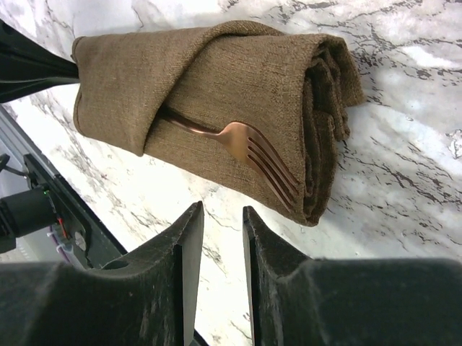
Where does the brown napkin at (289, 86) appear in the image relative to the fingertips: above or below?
In the image, the brown napkin at (289, 86) is above the fingertips.

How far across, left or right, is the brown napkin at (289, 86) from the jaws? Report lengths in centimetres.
Roughly 2.8 cm right.

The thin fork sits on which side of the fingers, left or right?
Going by the photo, right.

